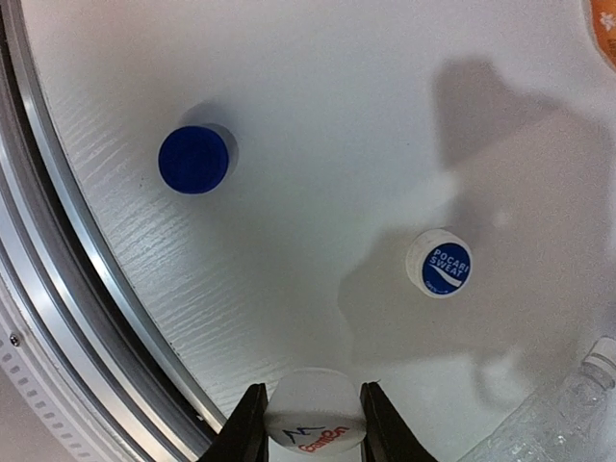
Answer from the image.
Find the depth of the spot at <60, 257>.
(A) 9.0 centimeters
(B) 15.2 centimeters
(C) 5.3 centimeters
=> B
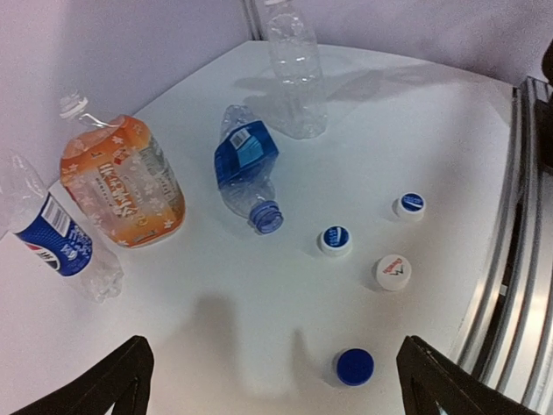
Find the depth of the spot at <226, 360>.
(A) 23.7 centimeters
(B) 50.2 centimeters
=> A
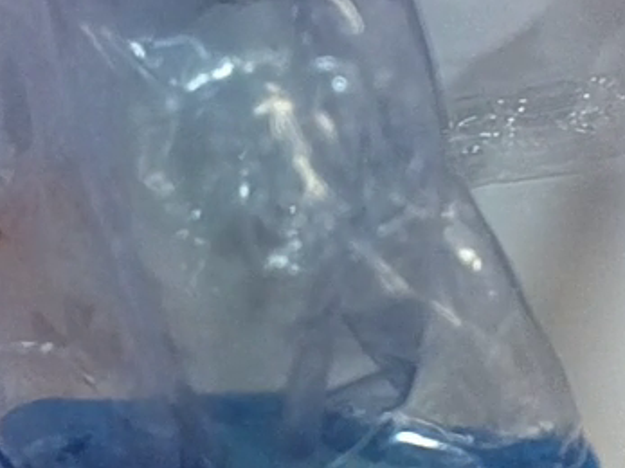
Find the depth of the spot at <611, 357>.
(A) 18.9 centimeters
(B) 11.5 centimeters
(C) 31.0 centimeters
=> C
